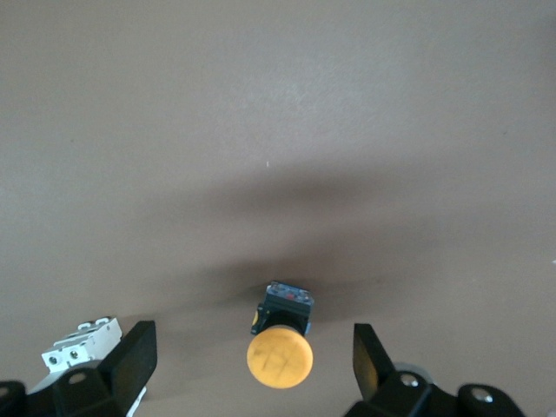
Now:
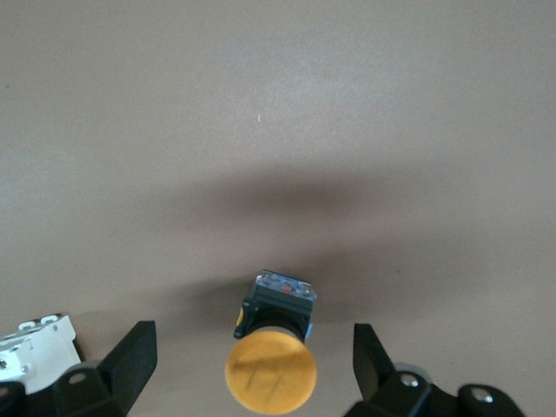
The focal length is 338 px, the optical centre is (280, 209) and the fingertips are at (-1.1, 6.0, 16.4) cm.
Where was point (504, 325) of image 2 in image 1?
[463, 319]
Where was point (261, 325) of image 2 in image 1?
[272, 324]
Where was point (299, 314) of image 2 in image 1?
[300, 315]
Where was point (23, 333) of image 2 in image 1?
[83, 332]
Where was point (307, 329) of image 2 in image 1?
[307, 327]
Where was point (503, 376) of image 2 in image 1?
[463, 362]
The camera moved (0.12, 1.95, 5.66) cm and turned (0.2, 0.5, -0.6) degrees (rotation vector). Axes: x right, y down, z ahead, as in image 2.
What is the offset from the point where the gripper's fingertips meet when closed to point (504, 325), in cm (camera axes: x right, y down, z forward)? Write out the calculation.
Match in image 1: (463, 319)
Lens distortion: small
With the camera's turn undone = (463, 319) rotated by (-0.2, -0.5, 0.6) degrees = (458, 322)
Shift in x = 458 - 504 = -46 px
Pixels from centre = 458 - 280 = 178 px
Depth = (focal length · move right - pixels from centre · move ahead) / shift = (338 · 0.12 - 178 · 5.66) / (-46) = (40.56 - 1007.48) / (-46) = -966.92 / (-46) = 21.0 cm
Right of the camera ≈ 14.1 cm
Down from the camera ≈ 7.3 cm
From the fingertips = (right, down, depth) - fingertips = (14.1, 7.3, 21.0) - (-1.1, 6.0, 16.4) = (15.2, 1.3, 4.6) cm
Would closing now pinch that exact spot? no
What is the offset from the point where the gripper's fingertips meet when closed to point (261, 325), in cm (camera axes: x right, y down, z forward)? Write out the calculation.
Match in image 1: (272, 324)
Lens distortion: small
With the camera's turn undone = (272, 324) rotated by (-0.2, -0.5, 0.6) degrees = (268, 325)
Shift in x = 268 - 261 = 7 px, too small to triangulate
Depth ≈ 15.5 cm
Right of the camera = (x - centre x) · depth / focal length = (261 - 280) · 15.5 / 338 = -0.9 cm
Down from the camera = (y - centre y) · depth / focal length = (325 - 209) · 15.5 / 338 = 5.3 cm
From the fingertips = (right, down, depth) - fingertips = (-0.9, 5.3, 15.5) - (-1.1, 6.0, 16.4) = (0.2, -0.7, -0.9) cm
Would closing now pinch that exact spot? yes
